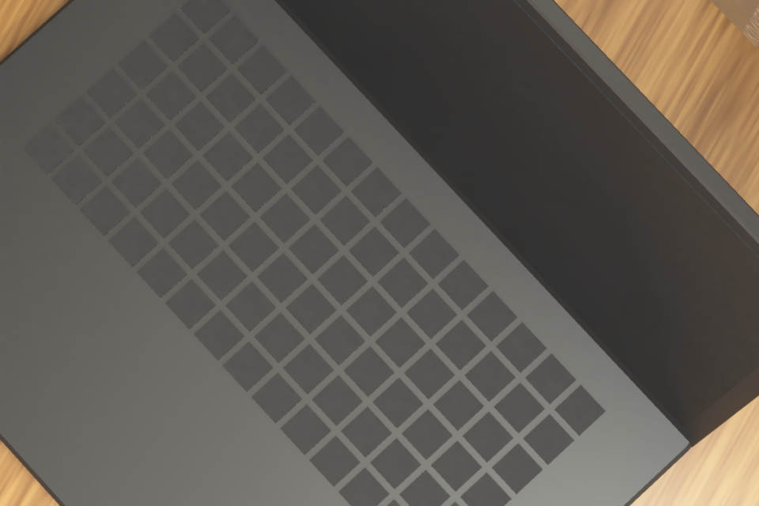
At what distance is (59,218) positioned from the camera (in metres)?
1.172

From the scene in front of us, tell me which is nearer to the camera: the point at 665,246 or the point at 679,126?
the point at 665,246

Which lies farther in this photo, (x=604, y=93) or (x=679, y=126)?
(x=679, y=126)

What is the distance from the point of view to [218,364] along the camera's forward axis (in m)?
1.163

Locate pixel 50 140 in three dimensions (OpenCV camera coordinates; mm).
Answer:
(-148, -51, 1176)

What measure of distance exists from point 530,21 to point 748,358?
0.167m

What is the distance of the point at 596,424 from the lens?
1.159 meters

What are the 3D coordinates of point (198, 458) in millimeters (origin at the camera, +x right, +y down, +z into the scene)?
(-80, 91, 1157)

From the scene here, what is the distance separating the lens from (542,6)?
979 mm

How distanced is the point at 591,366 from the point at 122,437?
0.690 feet

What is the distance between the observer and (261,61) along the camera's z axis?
3.875ft

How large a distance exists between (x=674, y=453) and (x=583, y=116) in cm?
21.0

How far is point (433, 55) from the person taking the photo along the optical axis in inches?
42.70

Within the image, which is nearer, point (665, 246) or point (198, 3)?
point (665, 246)

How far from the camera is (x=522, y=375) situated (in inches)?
45.76

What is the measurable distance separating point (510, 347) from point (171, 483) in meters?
0.162

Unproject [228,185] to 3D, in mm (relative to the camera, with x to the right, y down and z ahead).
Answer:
(-67, -30, 1174)

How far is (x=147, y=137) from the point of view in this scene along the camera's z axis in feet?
3.860

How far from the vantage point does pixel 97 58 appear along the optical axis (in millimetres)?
1182

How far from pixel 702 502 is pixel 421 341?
5.69 inches

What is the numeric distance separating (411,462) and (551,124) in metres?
0.193
